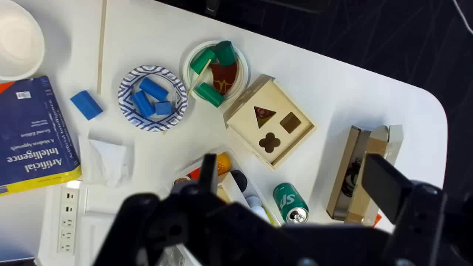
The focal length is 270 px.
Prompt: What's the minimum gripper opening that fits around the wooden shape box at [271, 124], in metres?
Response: 0.179 metres

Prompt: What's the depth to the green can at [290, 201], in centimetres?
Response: 68.7 centimetres

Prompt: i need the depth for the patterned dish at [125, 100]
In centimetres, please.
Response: 62.0 centimetres

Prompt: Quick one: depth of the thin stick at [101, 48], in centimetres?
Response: 60.7 centimetres

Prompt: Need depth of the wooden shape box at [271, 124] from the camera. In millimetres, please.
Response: 642 millimetres

